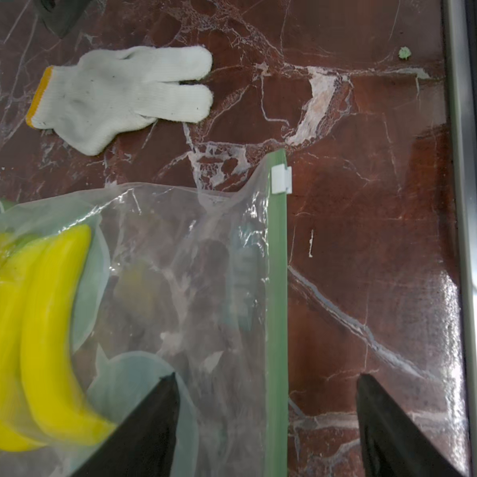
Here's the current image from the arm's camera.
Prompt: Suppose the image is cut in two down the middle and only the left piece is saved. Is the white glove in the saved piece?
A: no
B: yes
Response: B: yes

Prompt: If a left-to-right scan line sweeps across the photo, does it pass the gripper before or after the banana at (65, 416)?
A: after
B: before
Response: A: after

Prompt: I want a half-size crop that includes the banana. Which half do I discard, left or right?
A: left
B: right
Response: B: right

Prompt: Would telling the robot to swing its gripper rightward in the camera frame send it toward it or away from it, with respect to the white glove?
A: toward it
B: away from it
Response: B: away from it

